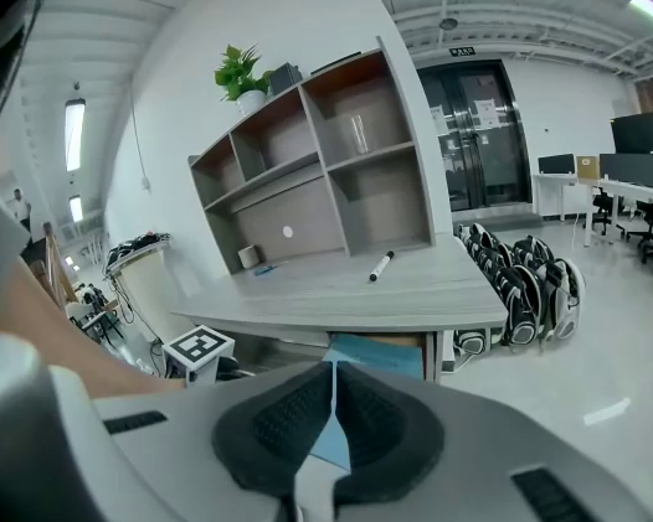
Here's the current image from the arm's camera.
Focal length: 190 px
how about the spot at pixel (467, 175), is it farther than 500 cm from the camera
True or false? false
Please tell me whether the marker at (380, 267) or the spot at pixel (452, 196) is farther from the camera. the spot at pixel (452, 196)
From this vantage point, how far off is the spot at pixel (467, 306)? approx. 21.9 cm
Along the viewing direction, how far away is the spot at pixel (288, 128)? approx. 62.7 cm
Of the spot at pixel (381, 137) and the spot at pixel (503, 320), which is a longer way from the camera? the spot at pixel (381, 137)
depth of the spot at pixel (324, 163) approx. 50.5 cm
